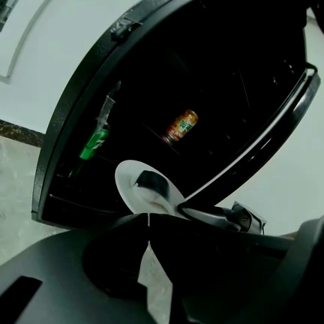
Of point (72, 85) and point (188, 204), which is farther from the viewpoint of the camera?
point (188, 204)

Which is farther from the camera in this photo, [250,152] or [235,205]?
[250,152]

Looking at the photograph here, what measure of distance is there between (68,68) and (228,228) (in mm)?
594

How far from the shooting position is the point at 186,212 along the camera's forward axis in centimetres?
17.5

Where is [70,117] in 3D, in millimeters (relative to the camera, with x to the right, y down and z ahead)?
(-105, -53, 102)

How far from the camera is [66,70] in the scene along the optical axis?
0.234m

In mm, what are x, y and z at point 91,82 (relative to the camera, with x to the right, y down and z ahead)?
(-71, -84, 89)

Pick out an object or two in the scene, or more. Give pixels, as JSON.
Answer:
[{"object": "plate", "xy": [133, 195]}]

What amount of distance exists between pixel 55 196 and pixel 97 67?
1.150ft

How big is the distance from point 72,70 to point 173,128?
1.318 feet

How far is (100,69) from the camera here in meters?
0.084

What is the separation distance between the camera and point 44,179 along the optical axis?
0.452 feet

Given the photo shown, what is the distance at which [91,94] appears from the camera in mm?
97

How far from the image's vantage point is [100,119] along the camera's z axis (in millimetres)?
162

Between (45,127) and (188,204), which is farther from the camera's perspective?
(45,127)

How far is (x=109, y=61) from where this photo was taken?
0.270ft

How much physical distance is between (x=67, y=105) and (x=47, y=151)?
0.079 metres

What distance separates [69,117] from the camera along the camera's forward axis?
101 mm
